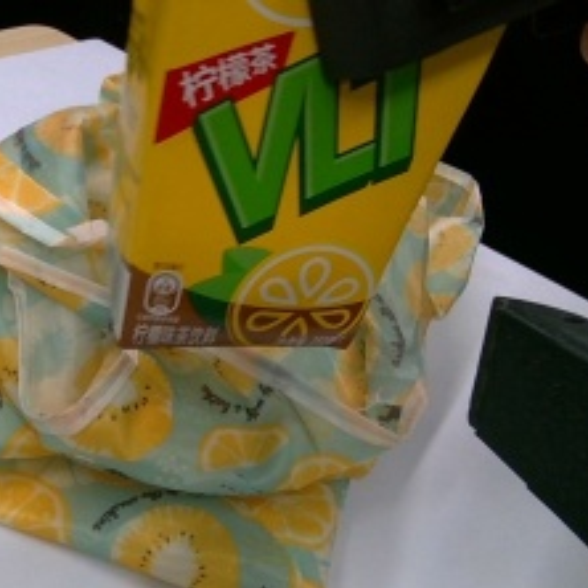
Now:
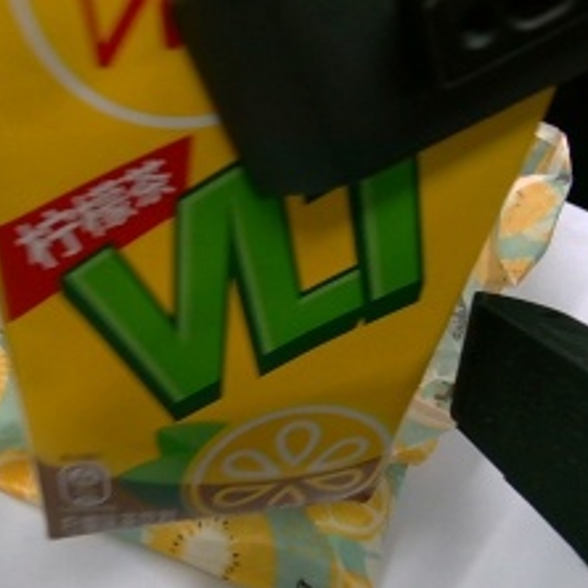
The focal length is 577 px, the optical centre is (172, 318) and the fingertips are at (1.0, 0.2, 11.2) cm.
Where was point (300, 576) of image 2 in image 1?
[262, 584]
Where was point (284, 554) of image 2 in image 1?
[247, 566]
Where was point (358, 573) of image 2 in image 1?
[314, 580]
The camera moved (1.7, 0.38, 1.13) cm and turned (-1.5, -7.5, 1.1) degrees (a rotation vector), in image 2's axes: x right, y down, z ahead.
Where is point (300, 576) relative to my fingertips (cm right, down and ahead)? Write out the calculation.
Match in image 1: (262, 584)
Lens distortion: small
Without the rotation = (262, 584) rotated by (1.5, 7.5, -1.1) degrees = (345, 571)
Shift in x = 345 - 300 = 45 px
Pixels from centre = 345 - 172 = 173 px
Depth = (focal length * move right - pixels from centre * move ahead) / shift = (577 * 1.7 - 173 * 1.13) / 45 = (980.9 - 195.49) / 45 = 785.41 / 45 = 17.5 cm
Right of the camera = (x - centre x) * depth / focal length = (300 - 172) * 17.5 / 577 = 3.9 cm
Down from the camera = (y - centre y) * depth / focal length = (576 - 318) * 17.5 / 577 = 7.8 cm
Offset = (right, down, depth) - fingertips = (3.9, 7.8, 17.5) - (1.0, 0.2, 11.2) = (2.9, 7.6, 6.3) cm
Between the fingers? no
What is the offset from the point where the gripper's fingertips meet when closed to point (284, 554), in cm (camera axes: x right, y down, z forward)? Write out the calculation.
Match in image 1: (247, 566)
Lens distortion: small
Without the rotation = (247, 566) rotated by (1.5, 7.5, -1.1) degrees = (329, 552)
Shift in x = 329 - 284 = 45 px
Pixels from centre = 329 - 172 = 157 px
Depth = (focal length * move right - pixels from centre * move ahead) / shift = (577 * 1.7 - 157 * 1.13) / 45 = (980.9 - 177.41) / 45 = 803.49 / 45 = 17.9 cm
Right of the camera = (x - centre x) * depth / focal length = (284 - 172) * 17.9 / 577 = 3.5 cm
Down from the camera = (y - centre y) * depth / focal length = (554 - 318) * 17.9 / 577 = 7.3 cm
Offset = (right, down, depth) - fingertips = (3.5, 7.3, 17.9) - (1.0, 0.2, 11.2) = (2.5, 7.1, 6.7) cm
Between the fingers? no
